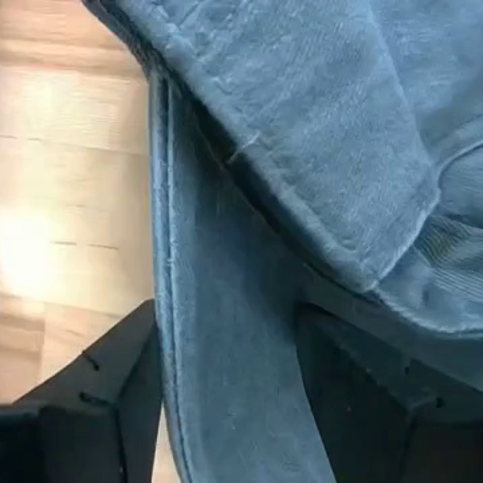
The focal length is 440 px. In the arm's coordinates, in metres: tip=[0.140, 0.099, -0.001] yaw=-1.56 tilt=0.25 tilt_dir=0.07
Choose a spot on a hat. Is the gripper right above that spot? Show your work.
Hat: at (222, 334)
Going straight down, the gripper lands at: (238, 321)
Error right in the image ≈ -0.004 m
Error up in the image ≈ -0.001 m
Image right, in the arm's axes = (cos(yaw), sin(yaw)) = (cos(-1.56), sin(-1.56)) = (0.011, -1.000)
Image up, in the arm's axes = (-sin(yaw), cos(yaw)) = (1.000, 0.011)
Move = error right × image right + error up × image up = -0.004 × (0.011, -1.000) + (-0.001) × (1.000, 0.011) = (-0.001, 0.004) m
Target = tip + move = (0.140, 0.099) + (-0.001, 0.004) = (0.139, 0.103) m
Length of the move = √((-0.001)² + 0.004²) = 0.004 m
Lined up (within 0.02 m)? 0.004 < 0.02, so yes
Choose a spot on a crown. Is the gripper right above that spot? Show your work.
Crown: at (370, 121)
Going straight down, the gripper lands at: (238, 321)
Error right in the image ≈ 0.028 m
Error up in the image ≈ 0.047 m
Image right, in the arm's axes = (cos(yaw), sin(yaw)) = (cos(-1.56), sin(-1.56)) = (0.011, -1.000)
Image up, in the arm's axes = (-sin(yaw), cos(yaw)) = (1.000, 0.011)
Move = error right × image right + error up × image up = 0.028 × (0.011, -1.000) + 0.047 × (1.000, 0.011) = (0.047, -0.027) m
Target = tip + move = (0.140, 0.099) + (0.047, -0.027) = (0.187, 0.072) m
Length of the move = √(0.047² + (-0.027)²) = 0.054 m
Lined up (within 0.02 m)? 0.054 ≥ 0.02, so no
